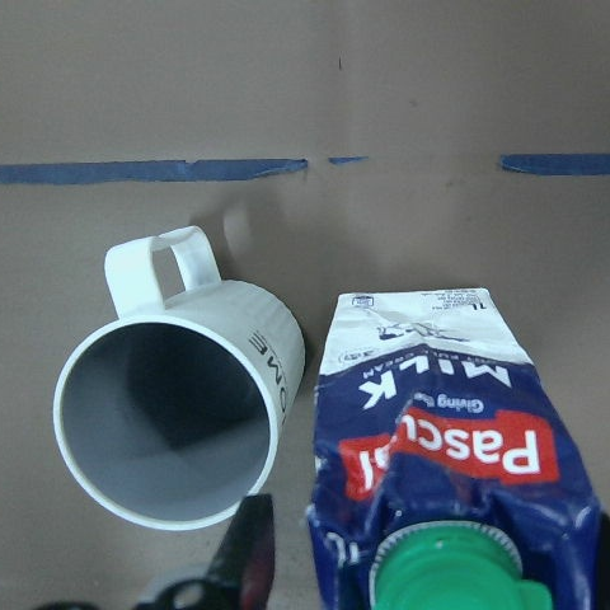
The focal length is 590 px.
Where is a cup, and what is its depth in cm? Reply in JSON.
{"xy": [174, 397], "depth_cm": 29.6}
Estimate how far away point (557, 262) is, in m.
0.292
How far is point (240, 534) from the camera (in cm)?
14.3
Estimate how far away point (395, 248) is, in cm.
29.3
